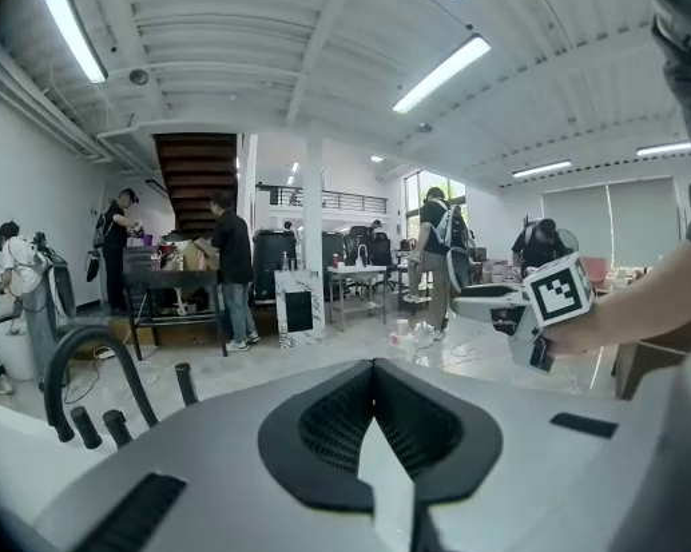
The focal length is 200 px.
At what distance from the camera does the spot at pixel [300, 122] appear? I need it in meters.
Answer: 2.356 meters
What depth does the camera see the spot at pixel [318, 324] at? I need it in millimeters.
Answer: 2272 millimeters
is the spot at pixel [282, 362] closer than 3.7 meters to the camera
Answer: yes
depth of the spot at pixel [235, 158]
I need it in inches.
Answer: 108.9 inches
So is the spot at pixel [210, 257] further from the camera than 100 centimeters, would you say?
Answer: yes
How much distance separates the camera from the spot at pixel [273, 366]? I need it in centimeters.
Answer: 175.6 centimeters
